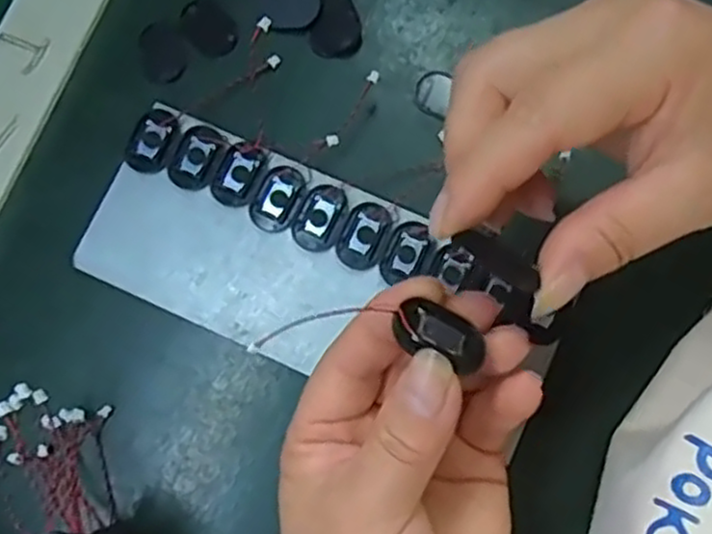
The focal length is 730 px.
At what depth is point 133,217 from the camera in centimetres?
31.4

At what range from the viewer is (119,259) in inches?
12.21

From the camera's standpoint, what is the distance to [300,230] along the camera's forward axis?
1.010ft

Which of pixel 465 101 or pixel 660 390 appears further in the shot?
pixel 660 390

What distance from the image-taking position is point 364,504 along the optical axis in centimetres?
20.7

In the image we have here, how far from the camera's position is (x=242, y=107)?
0.322 meters

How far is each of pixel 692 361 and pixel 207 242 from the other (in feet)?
0.661

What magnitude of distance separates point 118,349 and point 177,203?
0.065 m

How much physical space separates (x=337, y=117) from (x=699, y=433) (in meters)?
0.191

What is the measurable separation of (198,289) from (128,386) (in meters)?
0.049

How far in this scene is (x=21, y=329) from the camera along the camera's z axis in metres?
0.312

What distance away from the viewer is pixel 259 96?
1.060 feet

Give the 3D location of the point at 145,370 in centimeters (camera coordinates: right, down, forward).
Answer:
(-8.7, 4.3, 30.6)

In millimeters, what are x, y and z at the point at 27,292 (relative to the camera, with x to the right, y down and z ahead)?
(-137, 11, 314)

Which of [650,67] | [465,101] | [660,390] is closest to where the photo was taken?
[650,67]

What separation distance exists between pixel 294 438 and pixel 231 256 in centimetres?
10.0

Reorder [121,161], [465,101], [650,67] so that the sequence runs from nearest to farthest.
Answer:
1. [650,67]
2. [465,101]
3. [121,161]

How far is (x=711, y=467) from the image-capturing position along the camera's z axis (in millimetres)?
222

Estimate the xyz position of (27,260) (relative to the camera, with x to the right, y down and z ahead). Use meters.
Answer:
(-0.138, -0.003, 0.315)

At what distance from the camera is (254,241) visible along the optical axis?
310mm

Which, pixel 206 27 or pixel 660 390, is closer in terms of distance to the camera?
pixel 660 390

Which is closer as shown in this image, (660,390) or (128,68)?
(660,390)

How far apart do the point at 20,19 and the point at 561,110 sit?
27.0 cm
